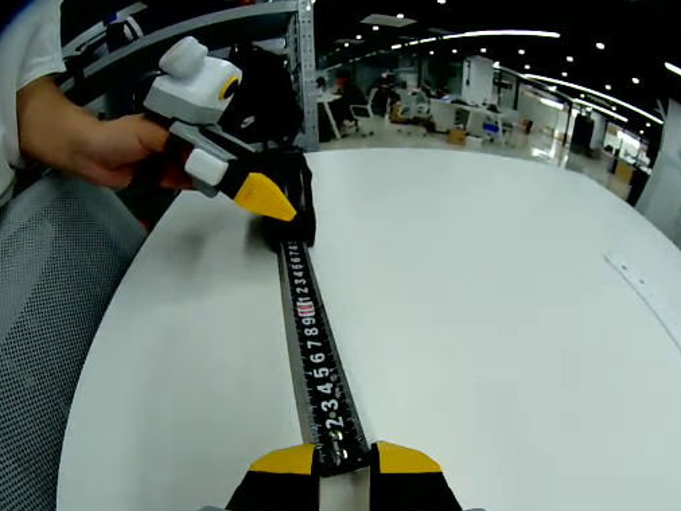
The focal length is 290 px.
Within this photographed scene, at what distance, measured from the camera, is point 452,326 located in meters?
0.179

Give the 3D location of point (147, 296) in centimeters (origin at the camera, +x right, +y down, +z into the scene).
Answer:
(-17.8, 3.1, 21.7)

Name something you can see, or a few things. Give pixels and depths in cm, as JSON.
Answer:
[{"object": "blade", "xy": [314, 350], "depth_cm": 14.9}]

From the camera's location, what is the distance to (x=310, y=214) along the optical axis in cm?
24.9

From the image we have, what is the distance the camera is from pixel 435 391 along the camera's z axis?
14.0 centimetres

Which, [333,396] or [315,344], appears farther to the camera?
[315,344]

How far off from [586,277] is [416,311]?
0.701 ft

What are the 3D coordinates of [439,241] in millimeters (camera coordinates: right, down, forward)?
(95, -15, 263)

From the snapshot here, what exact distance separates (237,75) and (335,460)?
29.7cm

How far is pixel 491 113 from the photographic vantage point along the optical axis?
3749mm

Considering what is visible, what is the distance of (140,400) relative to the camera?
0.430 feet

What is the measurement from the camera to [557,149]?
375.3cm

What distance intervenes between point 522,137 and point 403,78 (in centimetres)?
243.8

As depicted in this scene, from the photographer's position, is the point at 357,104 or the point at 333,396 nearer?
the point at 333,396

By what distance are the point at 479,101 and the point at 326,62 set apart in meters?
2.872

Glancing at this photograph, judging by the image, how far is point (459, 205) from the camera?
13.20 inches

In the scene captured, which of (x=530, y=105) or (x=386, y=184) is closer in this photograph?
(x=386, y=184)

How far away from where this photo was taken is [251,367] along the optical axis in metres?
0.156
